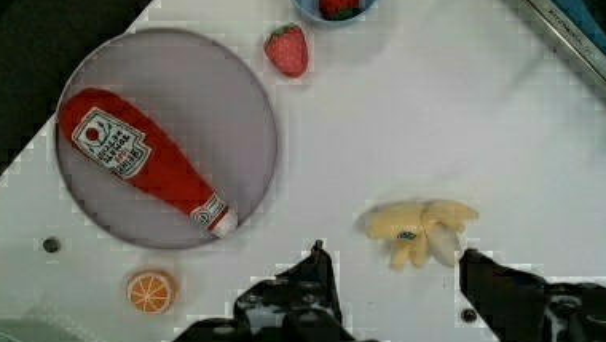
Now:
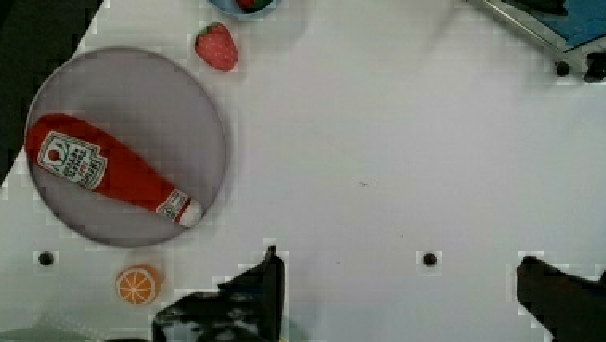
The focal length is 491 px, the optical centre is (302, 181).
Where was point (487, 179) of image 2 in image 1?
[396, 132]
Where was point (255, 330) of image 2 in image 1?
on the gripper
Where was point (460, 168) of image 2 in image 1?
[370, 114]
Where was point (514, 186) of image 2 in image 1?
[423, 144]
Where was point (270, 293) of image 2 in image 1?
on the gripper
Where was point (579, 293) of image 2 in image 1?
on the gripper
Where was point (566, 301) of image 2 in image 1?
on the gripper
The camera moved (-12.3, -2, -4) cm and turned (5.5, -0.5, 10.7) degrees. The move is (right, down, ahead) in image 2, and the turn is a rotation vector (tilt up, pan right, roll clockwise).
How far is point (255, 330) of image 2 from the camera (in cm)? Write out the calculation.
Same point in image 1: it moves with the camera, so can't triangulate
Depth by eye: about 10.8 cm
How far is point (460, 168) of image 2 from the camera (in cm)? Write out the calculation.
Same point in image 1: (370, 114)
Lens distortion: small
With the camera's turn undone = (370, 114) rotated by (-5.5, 0.5, -10.7) degrees = (365, 149)
Shift in x = 365 - 460 = -95 px
Pixels from centre = 365 - 302 = 63 px
Depth = (focal length * move right - pixels from centre * move ahead) / shift = (491 * (-12.3) - 63 * (-4)) / (-95) = (-6039.3 - (-252)) / (-95) = -5787.3 / (-95) = 60.9 cm
